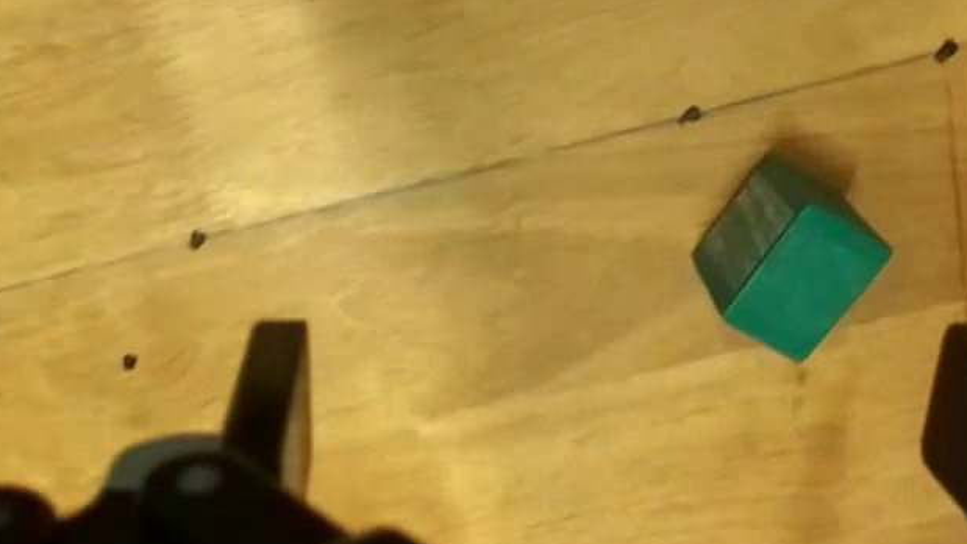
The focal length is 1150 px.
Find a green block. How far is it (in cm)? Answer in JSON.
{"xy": [792, 255], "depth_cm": 30.3}
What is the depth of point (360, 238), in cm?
35.0
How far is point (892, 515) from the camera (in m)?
0.381
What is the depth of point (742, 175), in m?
0.338
